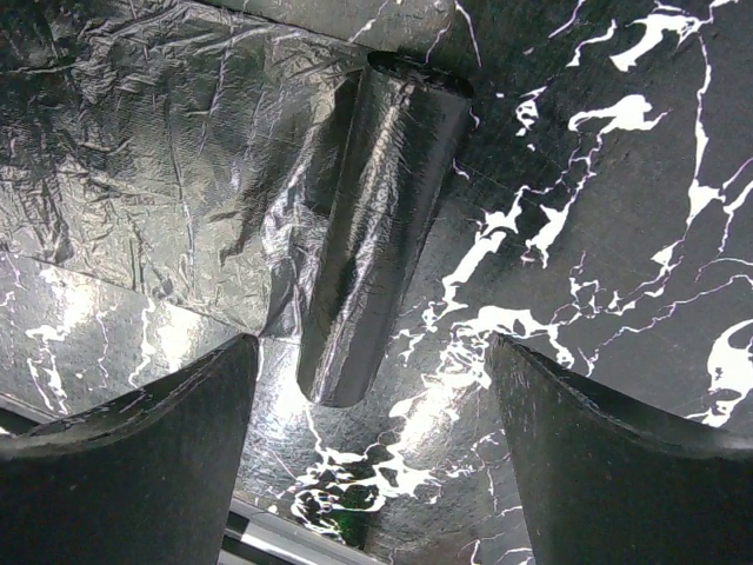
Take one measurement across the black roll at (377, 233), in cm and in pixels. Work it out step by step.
Actual size ≈ 2.7 cm
Endpoints: (331, 222), (422, 244)
Apparent size = √((422 - 331)² + (244 - 222)²) = 94 px
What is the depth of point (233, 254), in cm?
17.9
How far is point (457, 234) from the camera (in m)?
0.155
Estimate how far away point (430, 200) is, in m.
0.126
